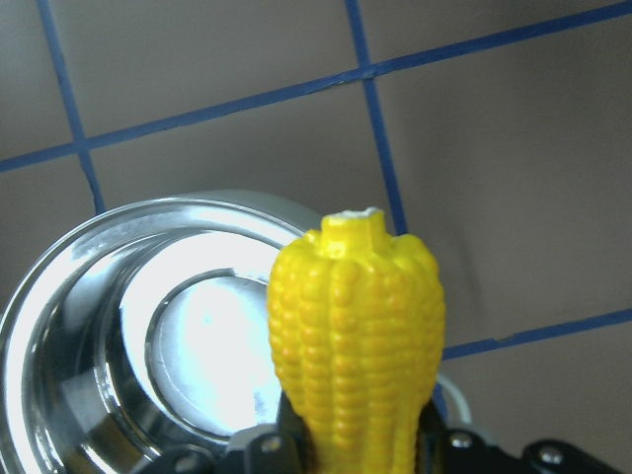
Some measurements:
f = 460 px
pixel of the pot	(x=90, y=327)
